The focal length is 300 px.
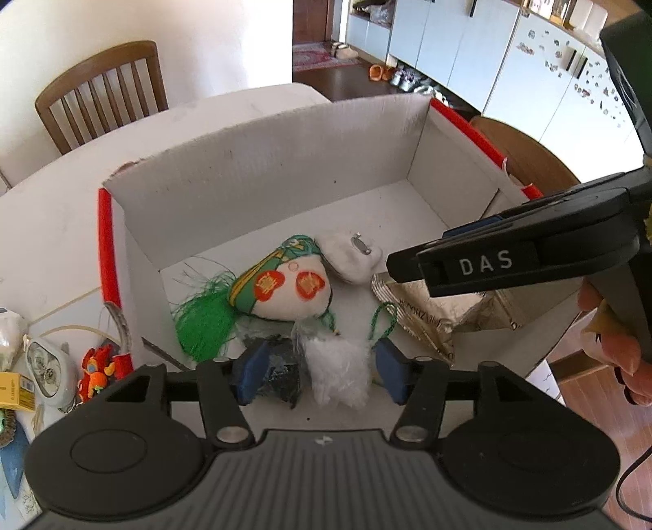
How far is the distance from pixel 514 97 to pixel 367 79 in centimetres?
119.6

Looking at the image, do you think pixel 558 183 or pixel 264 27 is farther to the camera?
pixel 264 27

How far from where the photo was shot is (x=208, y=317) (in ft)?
0.736

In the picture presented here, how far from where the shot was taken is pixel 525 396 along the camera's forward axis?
0.223ft

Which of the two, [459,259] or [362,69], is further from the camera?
[362,69]

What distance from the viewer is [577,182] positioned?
32.9cm

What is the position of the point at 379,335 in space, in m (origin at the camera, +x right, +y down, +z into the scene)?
(0.044, 0.050, 0.231)

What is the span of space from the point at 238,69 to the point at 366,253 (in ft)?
3.713

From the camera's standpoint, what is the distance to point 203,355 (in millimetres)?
210

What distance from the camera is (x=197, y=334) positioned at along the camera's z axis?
0.217 m

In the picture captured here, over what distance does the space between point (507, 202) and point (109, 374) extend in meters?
0.348

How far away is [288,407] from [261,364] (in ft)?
0.329

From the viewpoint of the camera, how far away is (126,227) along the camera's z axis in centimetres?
19.1

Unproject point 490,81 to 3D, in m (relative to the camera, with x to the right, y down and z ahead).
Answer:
(1.017, -1.152, 1.383)

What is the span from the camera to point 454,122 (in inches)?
8.79

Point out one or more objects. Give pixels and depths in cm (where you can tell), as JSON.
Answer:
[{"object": "white cardboard box", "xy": [265, 134], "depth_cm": 20.1}, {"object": "foil packet", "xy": [432, 310], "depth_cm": 20.7}, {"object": "yellow carton", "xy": [14, 391]}, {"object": "green tassel", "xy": [207, 319], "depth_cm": 22.3}, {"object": "crumpled clear bag", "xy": [338, 374]}, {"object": "pink plush", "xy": [611, 347]}]

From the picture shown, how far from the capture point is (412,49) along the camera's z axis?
1773 millimetres

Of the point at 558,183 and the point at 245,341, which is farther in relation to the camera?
the point at 558,183
